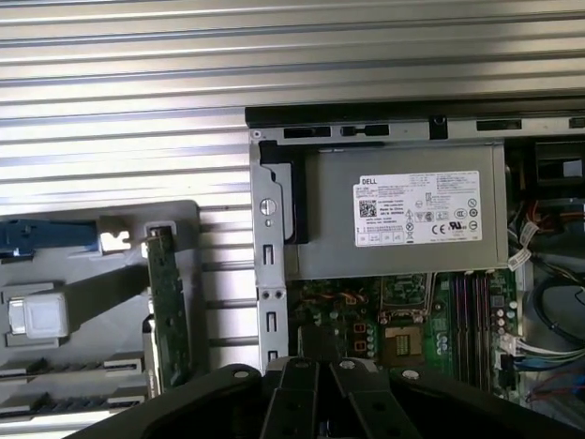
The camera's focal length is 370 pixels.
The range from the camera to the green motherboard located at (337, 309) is 36.1 cm.
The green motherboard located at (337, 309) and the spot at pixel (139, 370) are 19.9 cm apart.
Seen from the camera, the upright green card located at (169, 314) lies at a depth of 32.0 cm.
